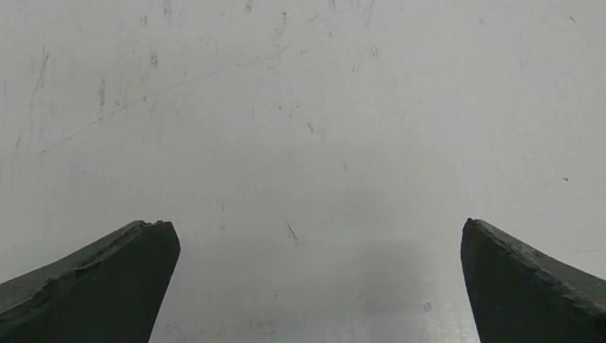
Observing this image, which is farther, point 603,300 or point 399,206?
point 399,206

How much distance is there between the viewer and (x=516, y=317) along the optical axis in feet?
0.355

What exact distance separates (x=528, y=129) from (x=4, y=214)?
214mm

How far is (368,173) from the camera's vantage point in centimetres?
20.8

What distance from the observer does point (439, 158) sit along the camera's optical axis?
0.689ft

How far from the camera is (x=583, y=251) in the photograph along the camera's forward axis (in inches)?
7.76

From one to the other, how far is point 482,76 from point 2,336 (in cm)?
20.1

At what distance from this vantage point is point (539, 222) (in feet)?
0.660

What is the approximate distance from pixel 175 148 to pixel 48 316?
0.428 ft

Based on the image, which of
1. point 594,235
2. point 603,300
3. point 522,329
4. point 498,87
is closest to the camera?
point 603,300

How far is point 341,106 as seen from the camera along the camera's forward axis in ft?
0.715

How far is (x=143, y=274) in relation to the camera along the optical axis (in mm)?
133

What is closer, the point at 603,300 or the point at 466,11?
the point at 603,300

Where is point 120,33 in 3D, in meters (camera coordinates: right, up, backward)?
(-0.081, 0.061, -0.230)

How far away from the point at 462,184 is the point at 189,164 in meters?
0.110

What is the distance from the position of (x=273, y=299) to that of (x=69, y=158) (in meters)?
0.100

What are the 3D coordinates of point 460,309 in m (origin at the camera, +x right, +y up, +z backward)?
(0.059, -0.051, -0.191)

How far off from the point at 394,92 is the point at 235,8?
0.081 metres

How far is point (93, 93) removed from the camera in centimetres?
22.0

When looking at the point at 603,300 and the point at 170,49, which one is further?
the point at 170,49

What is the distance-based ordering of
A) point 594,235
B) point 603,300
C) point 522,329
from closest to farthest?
1. point 603,300
2. point 522,329
3. point 594,235

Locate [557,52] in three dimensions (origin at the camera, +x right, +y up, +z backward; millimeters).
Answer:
(113, 53, -225)

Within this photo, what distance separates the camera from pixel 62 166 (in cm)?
21.0
